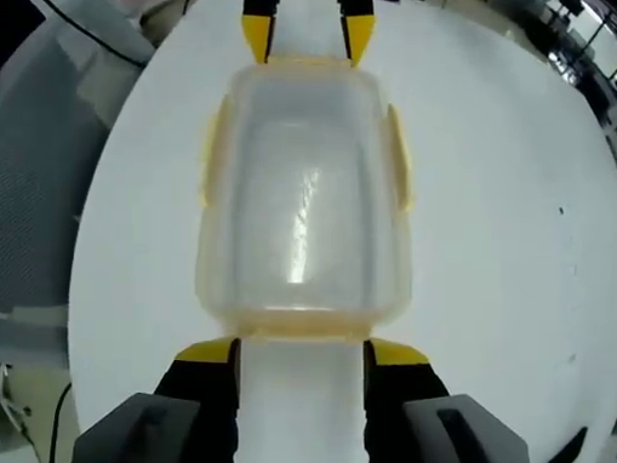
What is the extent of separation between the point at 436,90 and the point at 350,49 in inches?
6.61

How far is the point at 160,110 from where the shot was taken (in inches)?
8.77

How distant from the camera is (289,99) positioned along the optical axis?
22.9cm

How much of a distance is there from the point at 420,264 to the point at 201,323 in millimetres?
175

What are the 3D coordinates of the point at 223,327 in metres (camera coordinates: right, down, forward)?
(-0.062, 0.071, 0.172)

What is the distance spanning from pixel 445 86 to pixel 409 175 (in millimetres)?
164

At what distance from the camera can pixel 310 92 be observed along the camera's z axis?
233 mm

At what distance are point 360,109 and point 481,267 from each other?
0.189 metres

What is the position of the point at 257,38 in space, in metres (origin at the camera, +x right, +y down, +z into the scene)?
(-0.034, -0.136, 0.141)

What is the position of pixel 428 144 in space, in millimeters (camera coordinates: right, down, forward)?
(119, -85, 225)

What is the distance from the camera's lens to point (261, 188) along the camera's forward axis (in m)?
0.202

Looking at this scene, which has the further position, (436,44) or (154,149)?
(436,44)

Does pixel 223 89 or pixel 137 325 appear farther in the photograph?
pixel 223 89

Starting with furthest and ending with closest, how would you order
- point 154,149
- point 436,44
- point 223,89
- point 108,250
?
point 436,44
point 223,89
point 154,149
point 108,250

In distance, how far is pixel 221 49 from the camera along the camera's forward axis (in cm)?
25.4

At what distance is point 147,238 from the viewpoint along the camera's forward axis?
0.186m

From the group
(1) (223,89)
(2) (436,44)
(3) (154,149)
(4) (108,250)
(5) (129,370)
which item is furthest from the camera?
(2) (436,44)

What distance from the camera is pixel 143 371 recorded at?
15.6cm

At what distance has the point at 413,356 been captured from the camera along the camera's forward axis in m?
0.084

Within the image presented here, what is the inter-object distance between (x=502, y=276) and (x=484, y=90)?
10.45 inches

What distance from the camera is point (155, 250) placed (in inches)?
7.25

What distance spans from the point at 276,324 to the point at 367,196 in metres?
0.122
